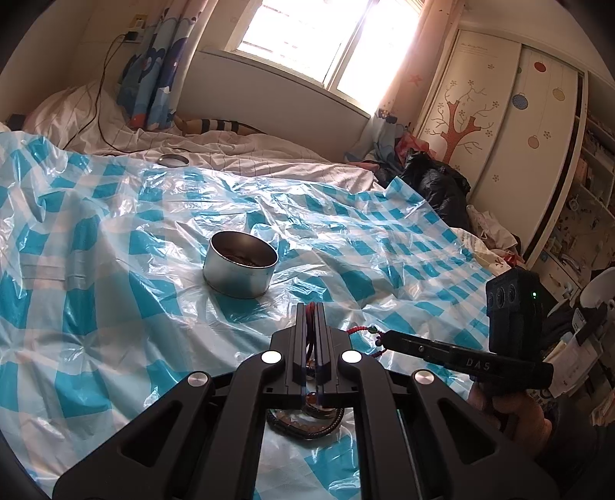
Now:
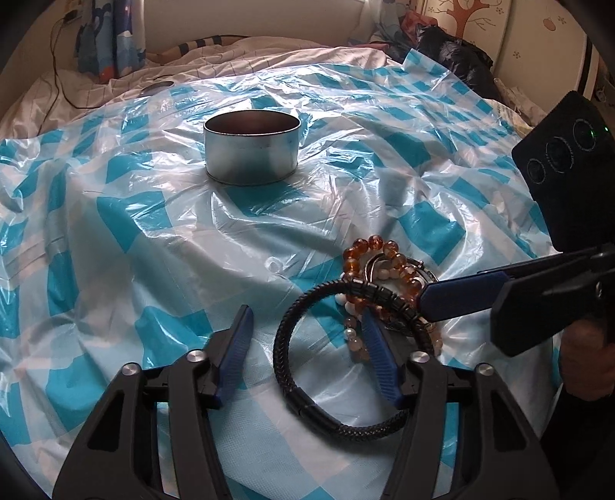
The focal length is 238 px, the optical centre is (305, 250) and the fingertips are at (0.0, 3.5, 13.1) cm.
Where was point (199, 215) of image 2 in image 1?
[198, 311]
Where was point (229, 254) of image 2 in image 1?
[214, 343]
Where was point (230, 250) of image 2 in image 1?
[214, 341]
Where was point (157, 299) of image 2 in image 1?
[164, 357]
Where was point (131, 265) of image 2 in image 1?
[146, 328]
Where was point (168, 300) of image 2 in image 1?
[172, 359]
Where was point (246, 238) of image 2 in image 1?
[225, 336]
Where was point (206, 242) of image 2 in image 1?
[202, 332]
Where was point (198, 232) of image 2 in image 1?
[197, 325]
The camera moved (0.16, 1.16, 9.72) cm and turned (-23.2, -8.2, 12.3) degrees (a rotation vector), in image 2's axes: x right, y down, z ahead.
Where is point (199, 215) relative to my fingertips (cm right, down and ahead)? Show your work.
In image 1: (198, 311)
Lens distortion: too large to triangulate
Estimated depth ≈ 15.3 cm
Right of the camera ≈ -7.4 cm
Down from the camera ≈ -2.5 cm
Offset = (right, down, depth) - fingertips = (-7.4, -2.5, 15.3) - (0.0, 3.5, 13.1) = (-7.4, -6.0, 2.2) cm
Is that point where the fingertips would close? no
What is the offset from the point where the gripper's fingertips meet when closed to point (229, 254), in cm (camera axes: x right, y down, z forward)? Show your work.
In image 1: (214, 343)
Lens distortion: too large to triangulate
Estimated depth ≈ 13.8 cm
Right of the camera ≈ -4.6 cm
Down from the camera ≈ 0.2 cm
Offset = (right, down, depth) - fingertips = (-4.6, 0.2, 13.8) - (0.0, 3.5, 13.1) = (-4.6, -3.3, 0.7) cm
Is that point where the fingertips would close? no
